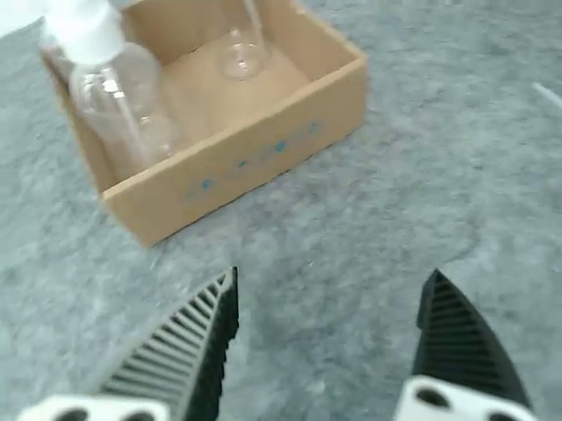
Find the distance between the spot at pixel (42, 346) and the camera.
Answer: 20.2 centimetres
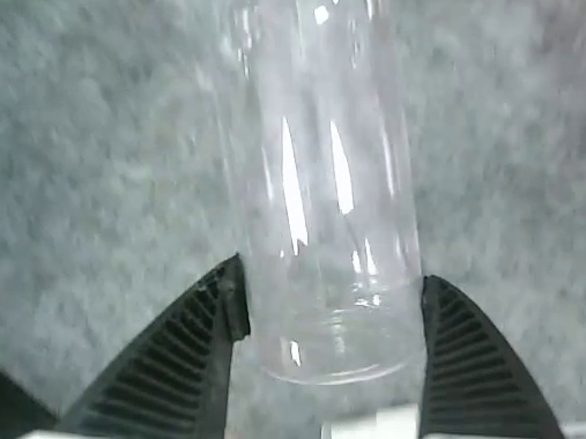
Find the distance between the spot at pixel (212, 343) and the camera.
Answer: 10.9 centimetres
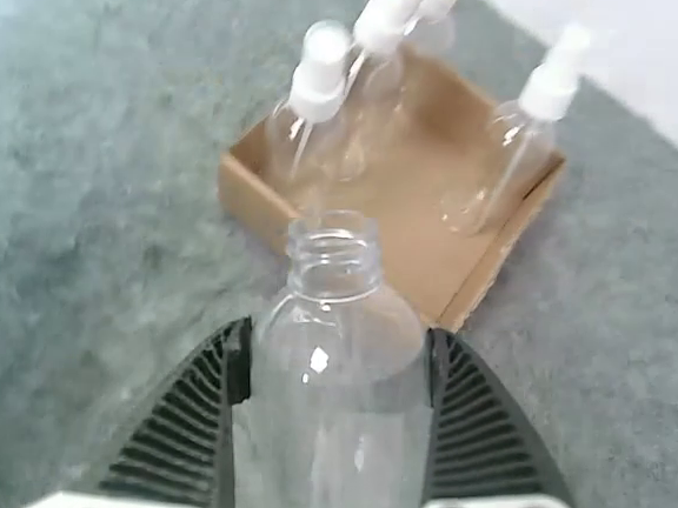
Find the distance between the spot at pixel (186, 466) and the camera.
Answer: 9.0 centimetres
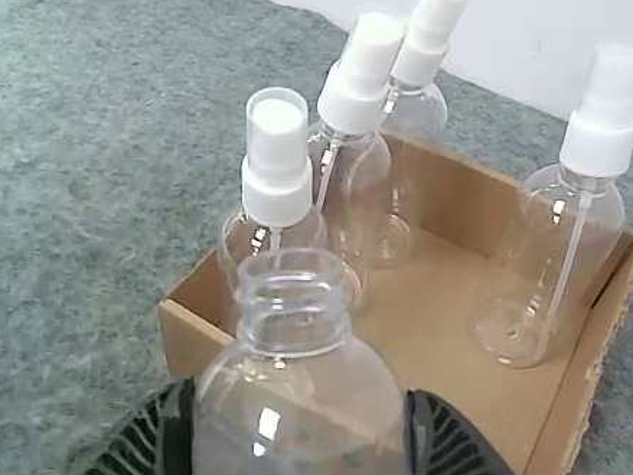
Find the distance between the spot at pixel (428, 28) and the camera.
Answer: 26.4 centimetres
